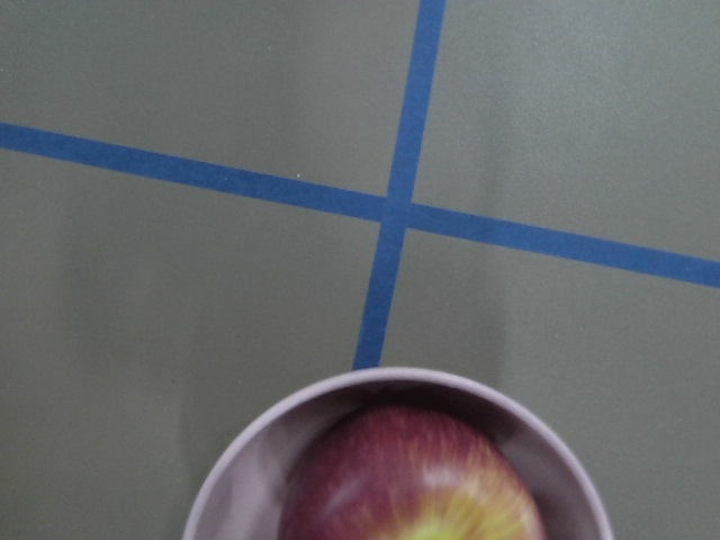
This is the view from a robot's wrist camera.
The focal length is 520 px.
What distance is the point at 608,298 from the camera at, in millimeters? 203
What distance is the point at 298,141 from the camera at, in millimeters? 204
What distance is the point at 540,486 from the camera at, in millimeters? 188
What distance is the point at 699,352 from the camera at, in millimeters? 202
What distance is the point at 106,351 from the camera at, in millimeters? 203
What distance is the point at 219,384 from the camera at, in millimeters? 203
